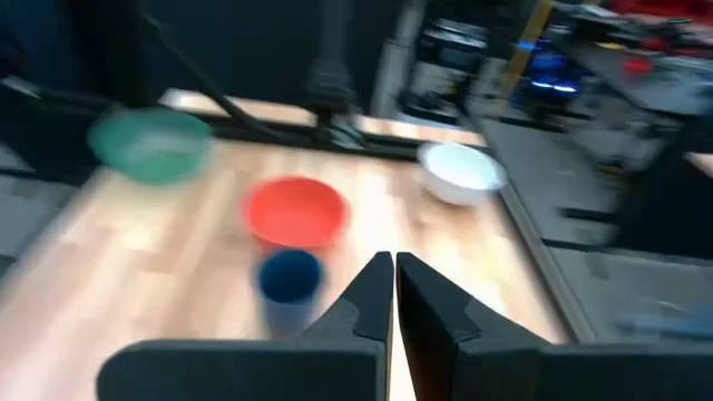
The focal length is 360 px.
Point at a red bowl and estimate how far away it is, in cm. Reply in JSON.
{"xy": [293, 206], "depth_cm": 58.3}
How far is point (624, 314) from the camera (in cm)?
187.1
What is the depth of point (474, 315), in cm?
6.7
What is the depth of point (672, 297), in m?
2.026
